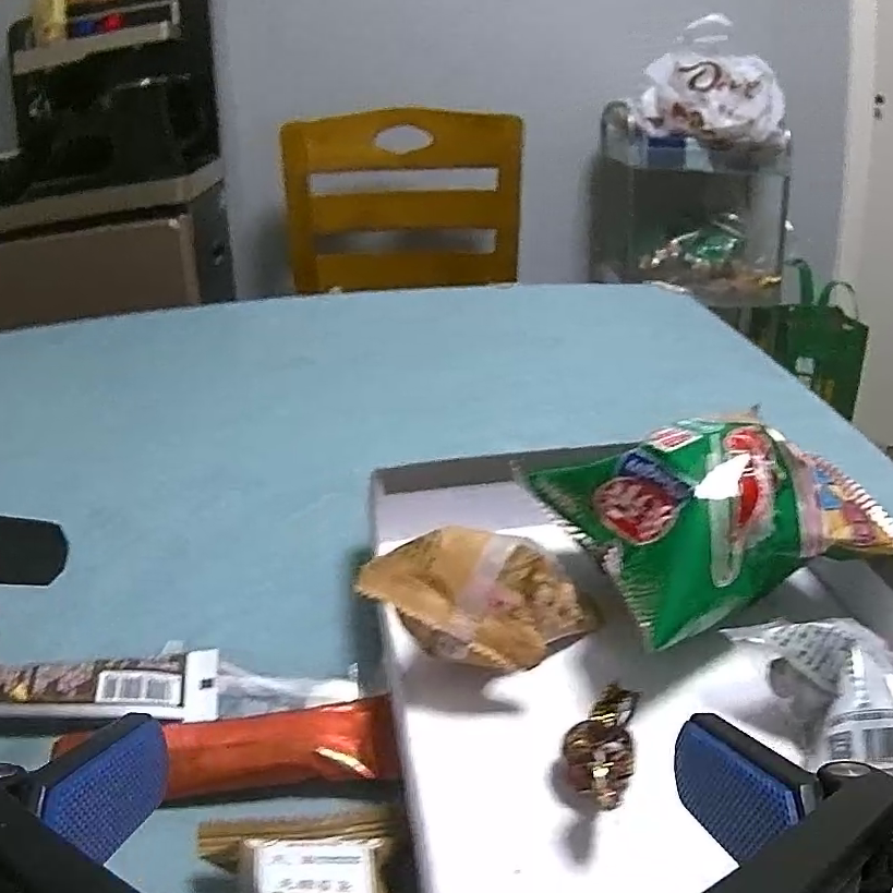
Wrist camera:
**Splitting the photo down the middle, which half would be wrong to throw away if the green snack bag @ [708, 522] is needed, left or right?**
right

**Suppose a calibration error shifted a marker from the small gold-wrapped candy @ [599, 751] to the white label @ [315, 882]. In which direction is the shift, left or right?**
left

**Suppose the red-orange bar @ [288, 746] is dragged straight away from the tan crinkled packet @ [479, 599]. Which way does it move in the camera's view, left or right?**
left

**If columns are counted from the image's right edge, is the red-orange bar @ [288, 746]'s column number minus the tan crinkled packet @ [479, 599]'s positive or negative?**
positive

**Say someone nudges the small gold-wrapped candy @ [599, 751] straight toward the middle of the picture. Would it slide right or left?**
left

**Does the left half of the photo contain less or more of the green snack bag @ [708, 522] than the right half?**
less

